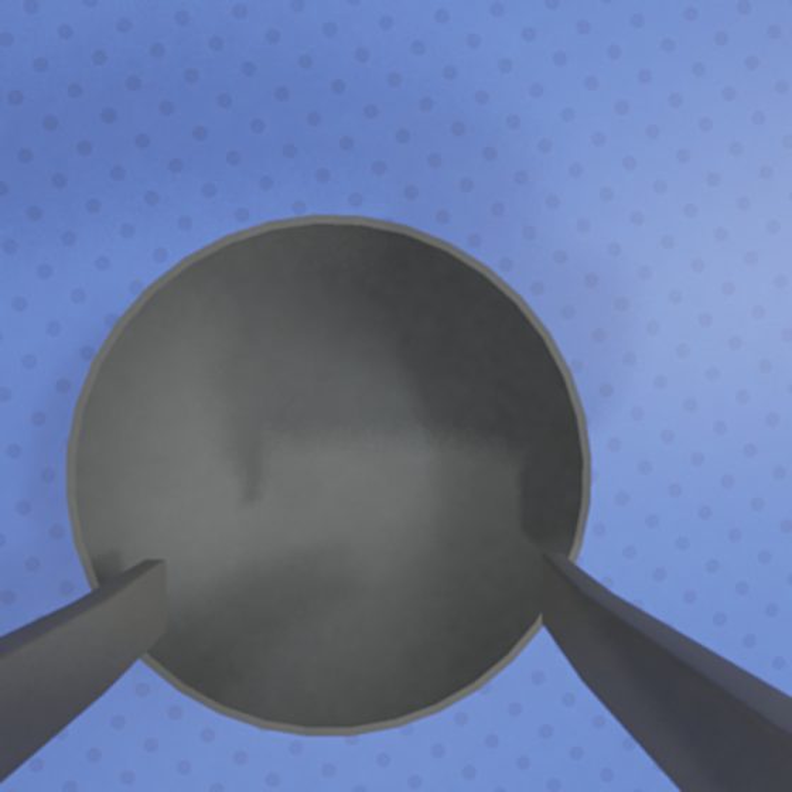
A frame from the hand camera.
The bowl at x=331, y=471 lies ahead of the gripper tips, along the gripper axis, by 0.058 meters.
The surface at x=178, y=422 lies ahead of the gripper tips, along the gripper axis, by 0.043 meters.
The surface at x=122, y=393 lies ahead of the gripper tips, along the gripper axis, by 0.025 meters.
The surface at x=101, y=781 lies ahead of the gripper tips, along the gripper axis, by 0.063 meters.
